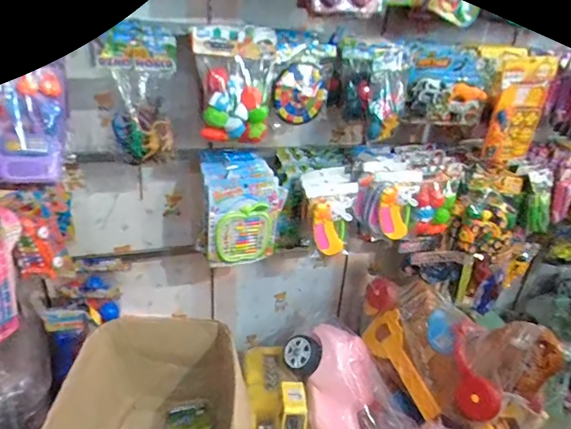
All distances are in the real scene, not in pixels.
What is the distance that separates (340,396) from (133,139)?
110.0 centimetres

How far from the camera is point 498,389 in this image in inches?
50.43

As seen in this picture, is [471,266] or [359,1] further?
[471,266]

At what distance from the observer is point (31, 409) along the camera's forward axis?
3.583 ft

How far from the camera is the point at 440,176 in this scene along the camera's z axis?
145.0 cm

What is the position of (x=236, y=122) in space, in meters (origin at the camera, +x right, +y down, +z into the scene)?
(-0.128, -0.238, 1.021)

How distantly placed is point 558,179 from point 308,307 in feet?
3.825

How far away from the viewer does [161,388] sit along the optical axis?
1107 mm

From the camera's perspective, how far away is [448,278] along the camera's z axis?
172.4cm

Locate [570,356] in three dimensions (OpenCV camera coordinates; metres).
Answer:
(1.094, 0.545, 1.514)

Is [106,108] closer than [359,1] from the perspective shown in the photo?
No

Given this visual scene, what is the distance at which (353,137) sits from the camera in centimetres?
152.8

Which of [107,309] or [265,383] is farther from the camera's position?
[265,383]

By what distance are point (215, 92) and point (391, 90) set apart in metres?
0.529

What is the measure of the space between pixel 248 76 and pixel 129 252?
0.846 metres

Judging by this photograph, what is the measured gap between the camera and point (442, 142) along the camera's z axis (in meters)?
1.647

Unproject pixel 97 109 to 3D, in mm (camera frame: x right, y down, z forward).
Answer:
(-584, -326, 1225)

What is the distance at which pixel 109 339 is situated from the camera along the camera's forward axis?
90.6 cm

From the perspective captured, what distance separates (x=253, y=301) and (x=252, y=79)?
1083 millimetres

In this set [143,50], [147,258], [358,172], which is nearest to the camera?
[143,50]

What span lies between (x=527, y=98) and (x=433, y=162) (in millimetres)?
375

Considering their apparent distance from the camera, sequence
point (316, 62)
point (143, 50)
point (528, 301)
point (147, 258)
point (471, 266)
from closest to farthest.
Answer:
point (143, 50) < point (316, 62) < point (147, 258) < point (471, 266) < point (528, 301)

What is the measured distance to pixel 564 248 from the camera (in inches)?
69.99
